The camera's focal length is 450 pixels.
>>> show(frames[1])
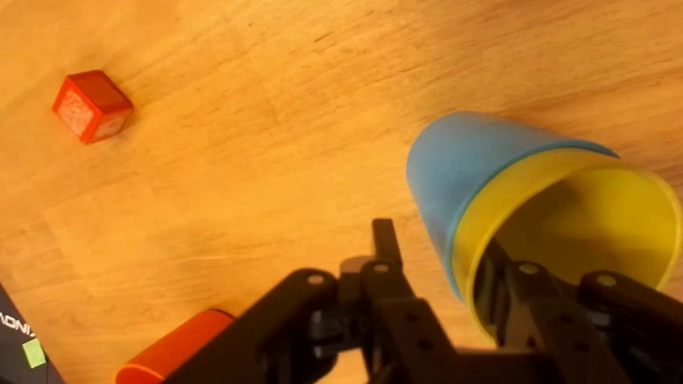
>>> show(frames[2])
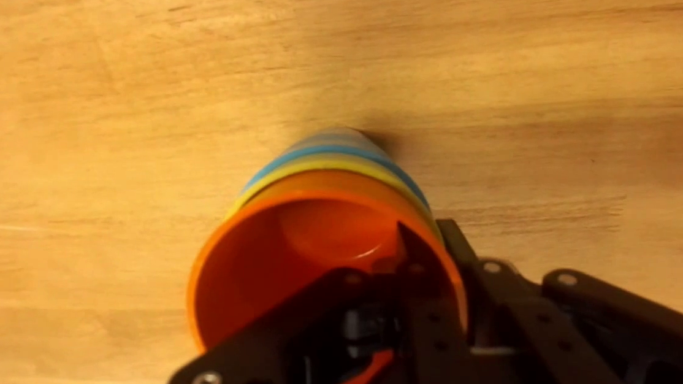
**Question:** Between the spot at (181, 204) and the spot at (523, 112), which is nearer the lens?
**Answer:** The spot at (523, 112)

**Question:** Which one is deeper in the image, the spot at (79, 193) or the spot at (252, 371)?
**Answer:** The spot at (79, 193)

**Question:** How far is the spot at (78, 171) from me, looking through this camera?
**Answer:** 27.8 centimeters

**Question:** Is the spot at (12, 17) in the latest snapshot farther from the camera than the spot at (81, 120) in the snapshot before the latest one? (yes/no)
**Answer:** No

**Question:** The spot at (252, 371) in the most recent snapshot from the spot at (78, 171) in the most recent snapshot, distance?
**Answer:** 24.4 centimeters

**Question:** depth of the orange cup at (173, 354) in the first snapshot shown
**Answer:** 32.8 centimeters

